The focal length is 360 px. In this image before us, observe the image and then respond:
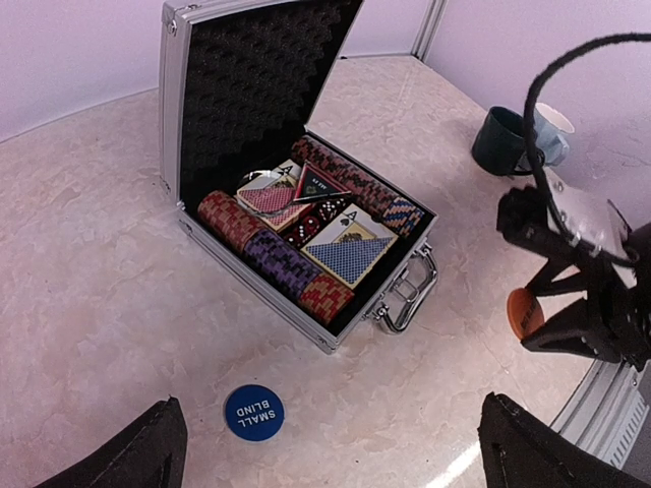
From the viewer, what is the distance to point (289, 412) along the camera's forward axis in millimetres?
278

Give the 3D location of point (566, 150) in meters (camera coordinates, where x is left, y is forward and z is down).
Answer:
(-0.383, 0.475, -0.150)

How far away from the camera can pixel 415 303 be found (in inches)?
13.95

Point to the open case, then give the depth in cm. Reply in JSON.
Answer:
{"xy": [254, 103], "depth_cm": 33.4}

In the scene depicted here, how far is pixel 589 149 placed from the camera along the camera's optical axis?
581 mm

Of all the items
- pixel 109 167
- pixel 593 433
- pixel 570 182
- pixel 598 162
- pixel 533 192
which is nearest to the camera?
pixel 533 192

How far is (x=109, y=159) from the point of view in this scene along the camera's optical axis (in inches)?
15.97

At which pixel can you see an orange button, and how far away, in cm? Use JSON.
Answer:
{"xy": [522, 312], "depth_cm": 25.0}

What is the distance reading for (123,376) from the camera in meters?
0.262

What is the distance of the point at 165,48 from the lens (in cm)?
19.9

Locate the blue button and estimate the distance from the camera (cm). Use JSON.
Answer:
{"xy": [253, 412], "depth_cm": 27.0}

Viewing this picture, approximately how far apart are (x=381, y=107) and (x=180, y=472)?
0.608m

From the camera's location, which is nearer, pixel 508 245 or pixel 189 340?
pixel 189 340

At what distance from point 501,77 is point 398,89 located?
0.893ft

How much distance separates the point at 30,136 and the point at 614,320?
703 millimetres

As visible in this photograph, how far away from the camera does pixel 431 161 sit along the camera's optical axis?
1.715 ft

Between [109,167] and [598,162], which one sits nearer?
[109,167]

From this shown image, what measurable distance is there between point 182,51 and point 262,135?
21.8 cm

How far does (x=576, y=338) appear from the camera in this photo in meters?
0.193

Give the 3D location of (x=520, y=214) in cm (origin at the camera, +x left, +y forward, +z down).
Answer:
(-10.7, 18.0, -1.7)
